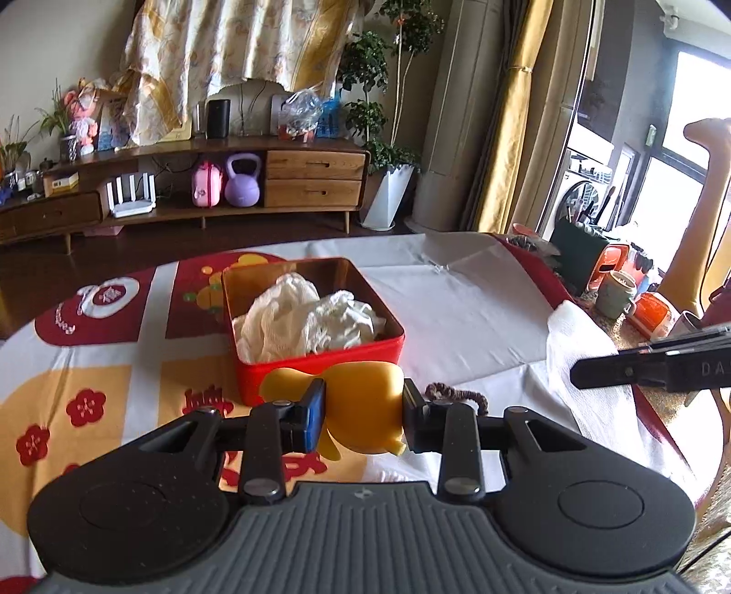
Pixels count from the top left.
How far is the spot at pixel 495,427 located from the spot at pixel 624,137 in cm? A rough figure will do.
293 centimeters
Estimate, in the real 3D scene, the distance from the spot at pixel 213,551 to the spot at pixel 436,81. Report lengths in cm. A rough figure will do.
211 centimeters
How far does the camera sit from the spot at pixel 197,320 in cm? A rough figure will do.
42 centimeters
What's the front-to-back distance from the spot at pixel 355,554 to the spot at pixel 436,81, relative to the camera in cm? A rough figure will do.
159 centimeters
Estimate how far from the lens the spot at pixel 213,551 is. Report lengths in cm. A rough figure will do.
4 centimeters
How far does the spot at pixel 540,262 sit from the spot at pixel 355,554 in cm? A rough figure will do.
66 centimeters
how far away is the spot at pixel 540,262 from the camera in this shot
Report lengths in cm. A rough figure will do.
59 centimeters
